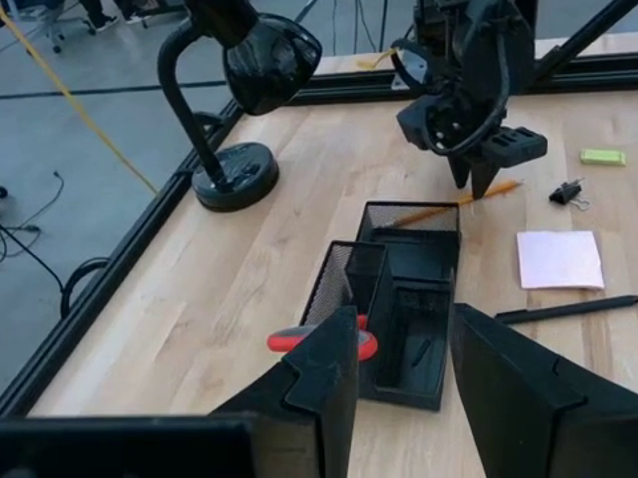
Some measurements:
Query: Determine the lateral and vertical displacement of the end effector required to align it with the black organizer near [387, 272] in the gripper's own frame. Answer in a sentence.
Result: Aligning the claw with the black organizer near [387, 272] in the end effector's frame takes 1.3 cm right and 9.9 cm down.
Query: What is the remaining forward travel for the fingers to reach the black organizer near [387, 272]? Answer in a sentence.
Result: Depth-wise, along the approach, the black organizer near [387, 272] lies in front of the fingers by 25.2 cm.
